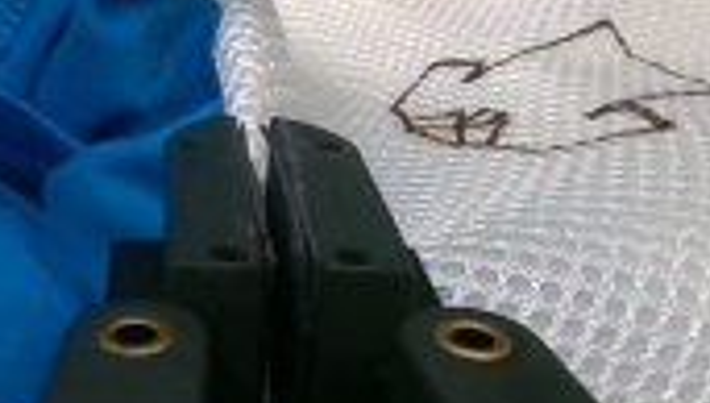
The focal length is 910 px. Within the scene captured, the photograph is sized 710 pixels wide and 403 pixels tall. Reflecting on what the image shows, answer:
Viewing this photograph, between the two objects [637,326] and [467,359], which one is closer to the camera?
[467,359]

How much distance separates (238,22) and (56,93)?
35 millimetres

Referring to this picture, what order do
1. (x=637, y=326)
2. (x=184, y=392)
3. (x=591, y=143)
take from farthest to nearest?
(x=591, y=143) > (x=637, y=326) > (x=184, y=392)

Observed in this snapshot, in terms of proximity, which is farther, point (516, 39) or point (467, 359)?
point (516, 39)

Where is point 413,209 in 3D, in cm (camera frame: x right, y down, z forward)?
(1.3, 0.2, 22.0)

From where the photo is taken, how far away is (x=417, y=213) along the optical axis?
0.219m

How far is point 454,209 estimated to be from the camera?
220 mm

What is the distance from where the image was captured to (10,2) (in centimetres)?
15.8

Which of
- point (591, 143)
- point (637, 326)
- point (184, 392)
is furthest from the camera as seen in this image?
point (591, 143)

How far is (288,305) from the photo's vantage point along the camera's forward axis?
0.086m

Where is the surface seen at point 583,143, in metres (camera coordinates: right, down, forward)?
(0.056, -0.015, 0.244)

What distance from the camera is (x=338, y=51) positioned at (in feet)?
0.860

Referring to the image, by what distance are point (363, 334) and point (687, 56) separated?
22.3 cm

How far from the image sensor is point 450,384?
2.71 inches

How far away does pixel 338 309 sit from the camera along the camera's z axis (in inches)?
3.13

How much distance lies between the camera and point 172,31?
0.161 meters

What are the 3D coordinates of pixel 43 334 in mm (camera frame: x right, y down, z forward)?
(-38, 16, 106)

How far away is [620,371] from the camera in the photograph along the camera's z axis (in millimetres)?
147

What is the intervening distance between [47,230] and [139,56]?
39 millimetres

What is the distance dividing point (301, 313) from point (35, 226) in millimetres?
69

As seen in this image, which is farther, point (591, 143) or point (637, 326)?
point (591, 143)

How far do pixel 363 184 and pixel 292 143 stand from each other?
1.5cm
